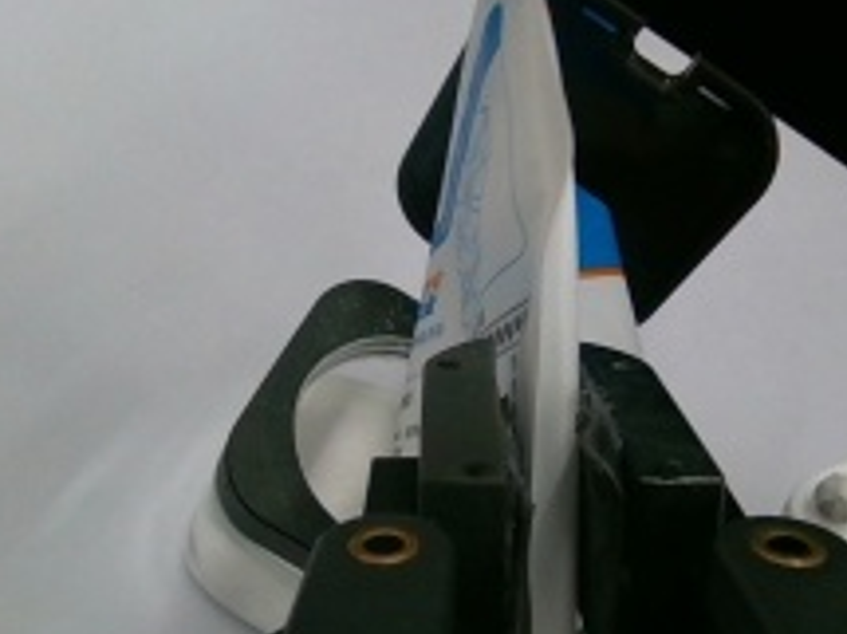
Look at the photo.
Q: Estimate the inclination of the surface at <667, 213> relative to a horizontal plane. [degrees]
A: 73
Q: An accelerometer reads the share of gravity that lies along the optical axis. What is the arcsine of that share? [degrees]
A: 52
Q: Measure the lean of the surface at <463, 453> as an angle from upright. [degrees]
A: 49
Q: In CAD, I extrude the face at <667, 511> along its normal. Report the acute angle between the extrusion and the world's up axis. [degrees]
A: 42
